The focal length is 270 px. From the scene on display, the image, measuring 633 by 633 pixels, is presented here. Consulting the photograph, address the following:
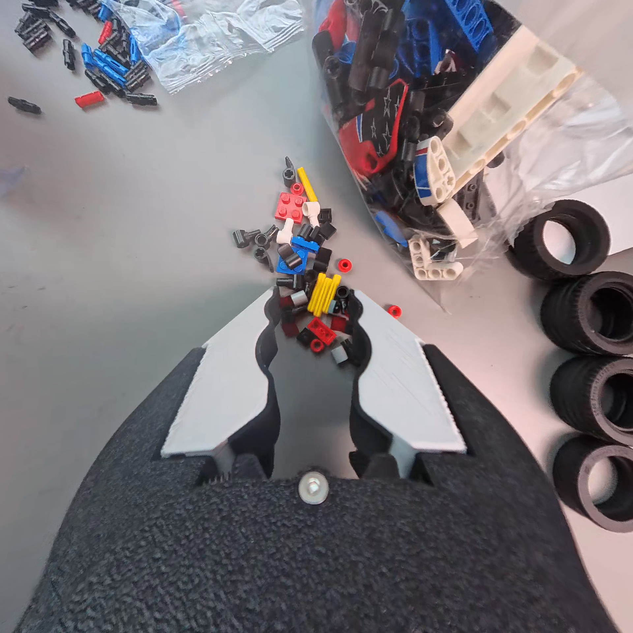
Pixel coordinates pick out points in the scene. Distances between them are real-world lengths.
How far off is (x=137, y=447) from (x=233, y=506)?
1.18 inches

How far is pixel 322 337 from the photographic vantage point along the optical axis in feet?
0.485

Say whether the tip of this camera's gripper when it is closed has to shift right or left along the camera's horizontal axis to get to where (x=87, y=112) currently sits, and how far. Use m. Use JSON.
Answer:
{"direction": "left", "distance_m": 0.142}

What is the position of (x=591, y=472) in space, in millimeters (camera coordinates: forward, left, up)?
(146, -151, -86)

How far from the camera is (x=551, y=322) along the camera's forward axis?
14.8 centimetres

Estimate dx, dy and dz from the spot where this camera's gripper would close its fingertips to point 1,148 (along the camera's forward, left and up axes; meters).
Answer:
(0.008, 0.191, 0.087)

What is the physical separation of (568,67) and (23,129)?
27.6cm

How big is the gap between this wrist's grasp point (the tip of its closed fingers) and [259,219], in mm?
56

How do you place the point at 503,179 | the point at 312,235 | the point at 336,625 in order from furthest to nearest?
the point at 312,235, the point at 503,179, the point at 336,625

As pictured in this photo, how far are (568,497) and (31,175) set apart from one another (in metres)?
0.352

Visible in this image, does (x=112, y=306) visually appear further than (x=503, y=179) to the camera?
Yes

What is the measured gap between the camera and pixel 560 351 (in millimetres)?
154

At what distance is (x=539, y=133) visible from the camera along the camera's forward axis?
0.088m

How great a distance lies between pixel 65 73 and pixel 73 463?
23.4cm

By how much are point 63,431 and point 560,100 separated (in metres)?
0.273

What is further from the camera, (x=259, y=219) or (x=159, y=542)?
(x=259, y=219)

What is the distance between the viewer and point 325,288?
15.0cm

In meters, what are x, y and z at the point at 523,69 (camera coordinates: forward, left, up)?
(0.100, -0.078, 0.093)

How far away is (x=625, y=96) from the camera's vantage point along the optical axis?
65 mm

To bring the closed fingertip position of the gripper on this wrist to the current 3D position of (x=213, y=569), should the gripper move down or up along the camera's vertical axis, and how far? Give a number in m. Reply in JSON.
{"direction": "down", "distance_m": 0.054}

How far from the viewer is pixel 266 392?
76mm

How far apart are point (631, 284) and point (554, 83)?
0.109 metres

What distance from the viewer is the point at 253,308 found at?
0.114 m

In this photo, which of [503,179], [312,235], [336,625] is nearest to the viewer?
[336,625]

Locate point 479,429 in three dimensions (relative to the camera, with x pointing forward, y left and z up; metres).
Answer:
(0.067, -0.041, -0.028)

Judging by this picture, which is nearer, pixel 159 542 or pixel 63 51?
pixel 159 542

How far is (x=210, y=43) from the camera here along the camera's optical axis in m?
0.167
